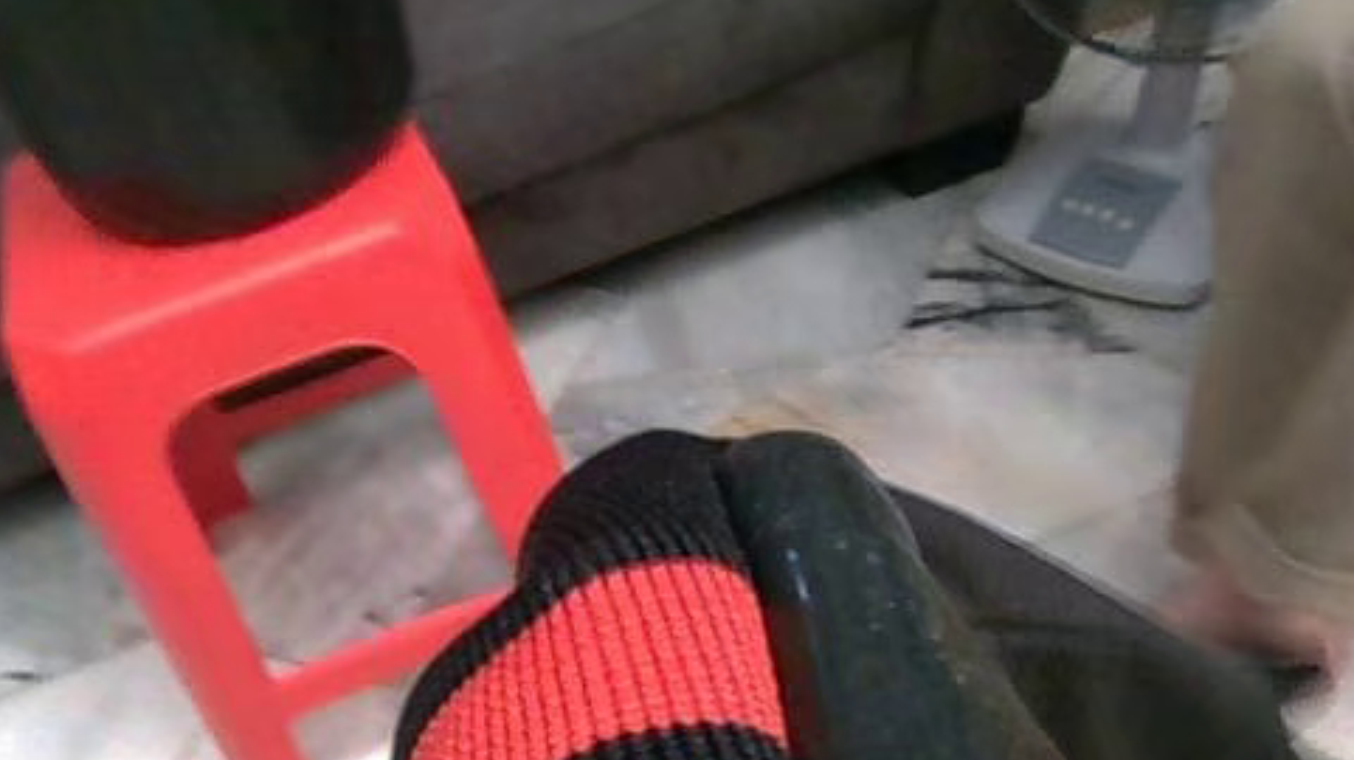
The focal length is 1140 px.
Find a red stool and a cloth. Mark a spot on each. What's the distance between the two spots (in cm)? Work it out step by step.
Red stool: at (122, 336), depth ~ 59.7 cm
Cloth: at (1318, 477), depth ~ 64.1 cm
Difference across the image ~ 66.1 cm
Depth difference = 64.1 - 59.7 = 4.4 cm
Total distance = sqrt(difference across the image**2 + depth difference**2) = sqrt(66.1**2 + 4.4**2) = 66.2 cm
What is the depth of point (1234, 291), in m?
0.646
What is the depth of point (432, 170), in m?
0.631
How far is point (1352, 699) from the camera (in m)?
0.841
